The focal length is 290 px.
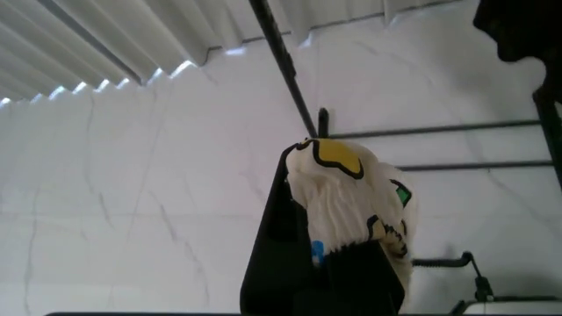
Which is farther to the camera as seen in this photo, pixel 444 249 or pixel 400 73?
pixel 400 73

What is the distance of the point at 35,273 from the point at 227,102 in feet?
3.88

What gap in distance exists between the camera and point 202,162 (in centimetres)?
125.2

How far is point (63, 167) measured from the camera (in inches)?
59.94

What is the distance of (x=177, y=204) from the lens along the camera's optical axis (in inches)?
47.30

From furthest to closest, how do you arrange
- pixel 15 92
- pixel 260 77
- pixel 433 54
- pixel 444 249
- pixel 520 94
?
pixel 15 92 → pixel 260 77 → pixel 433 54 → pixel 520 94 → pixel 444 249

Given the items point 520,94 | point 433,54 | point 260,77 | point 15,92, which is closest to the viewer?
point 520,94

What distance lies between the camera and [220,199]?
1148 mm

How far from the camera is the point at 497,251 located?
80.5 centimetres

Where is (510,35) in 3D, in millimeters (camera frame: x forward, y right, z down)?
(615, 502, -271)

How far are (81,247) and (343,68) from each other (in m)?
1.41

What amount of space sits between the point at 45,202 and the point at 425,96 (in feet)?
6.10

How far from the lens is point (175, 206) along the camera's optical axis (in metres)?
1.20

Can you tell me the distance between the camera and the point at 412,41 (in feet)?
3.87

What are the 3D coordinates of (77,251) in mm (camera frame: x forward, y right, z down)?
(1267, -905, 411)

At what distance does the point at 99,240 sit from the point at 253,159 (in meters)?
0.78

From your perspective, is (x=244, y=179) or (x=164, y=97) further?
(x=164, y=97)

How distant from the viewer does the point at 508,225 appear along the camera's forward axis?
82.1cm

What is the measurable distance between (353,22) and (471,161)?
0.80m

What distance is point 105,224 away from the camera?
4.200 feet

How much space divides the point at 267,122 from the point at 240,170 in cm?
24.0

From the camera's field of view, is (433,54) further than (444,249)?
Yes

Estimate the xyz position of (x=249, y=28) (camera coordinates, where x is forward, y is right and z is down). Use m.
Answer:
(1.404, -0.147, -0.649)
